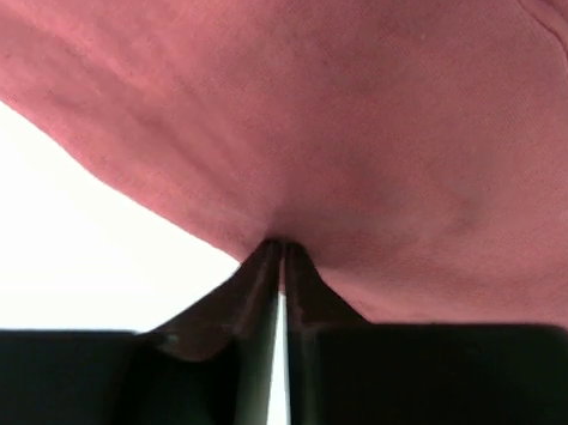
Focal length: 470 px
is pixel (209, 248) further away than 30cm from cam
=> no
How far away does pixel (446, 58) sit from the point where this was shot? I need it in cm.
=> 10.4cm
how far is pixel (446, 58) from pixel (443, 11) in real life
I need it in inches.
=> 0.4in
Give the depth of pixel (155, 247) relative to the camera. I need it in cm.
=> 16.4cm
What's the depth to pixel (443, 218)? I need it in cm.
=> 12.9cm
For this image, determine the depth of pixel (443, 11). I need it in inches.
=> 3.9in
